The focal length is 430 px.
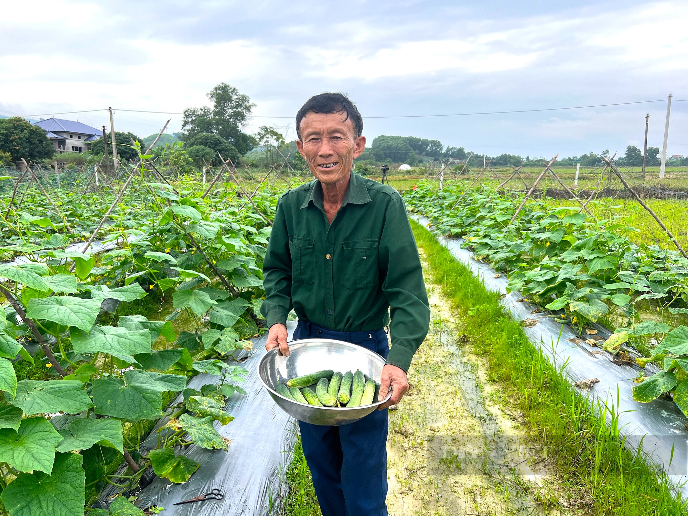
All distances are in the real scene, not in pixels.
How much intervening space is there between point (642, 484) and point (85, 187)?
12.4 m

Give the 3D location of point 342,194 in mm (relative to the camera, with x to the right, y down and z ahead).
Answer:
(-9, -290, 1954)

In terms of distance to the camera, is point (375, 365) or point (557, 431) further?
point (557, 431)

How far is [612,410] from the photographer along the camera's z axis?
2537 millimetres

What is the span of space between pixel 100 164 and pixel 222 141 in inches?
739

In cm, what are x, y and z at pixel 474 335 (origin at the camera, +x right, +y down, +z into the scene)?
(137, 81, 446)

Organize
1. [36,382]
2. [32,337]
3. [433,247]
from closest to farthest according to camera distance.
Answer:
[36,382] < [32,337] < [433,247]

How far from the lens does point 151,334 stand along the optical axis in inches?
84.7

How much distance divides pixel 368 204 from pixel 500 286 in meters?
4.03

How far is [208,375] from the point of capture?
2973mm

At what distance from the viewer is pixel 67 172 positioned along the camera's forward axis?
15.9 m

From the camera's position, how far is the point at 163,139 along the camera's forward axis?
42.5 m

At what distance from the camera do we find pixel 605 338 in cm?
363

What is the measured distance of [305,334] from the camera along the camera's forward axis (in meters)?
2.14

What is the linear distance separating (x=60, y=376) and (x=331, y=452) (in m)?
1.34

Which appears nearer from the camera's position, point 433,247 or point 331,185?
point 331,185

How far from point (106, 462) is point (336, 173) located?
165 centimetres

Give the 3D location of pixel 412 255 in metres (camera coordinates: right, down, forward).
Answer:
(0.29, -0.01, 1.79)

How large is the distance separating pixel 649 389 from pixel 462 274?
3511 mm

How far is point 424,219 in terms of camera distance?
1216cm

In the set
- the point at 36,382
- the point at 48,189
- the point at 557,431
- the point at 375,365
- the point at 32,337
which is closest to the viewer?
the point at 36,382

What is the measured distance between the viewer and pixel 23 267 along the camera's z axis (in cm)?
163
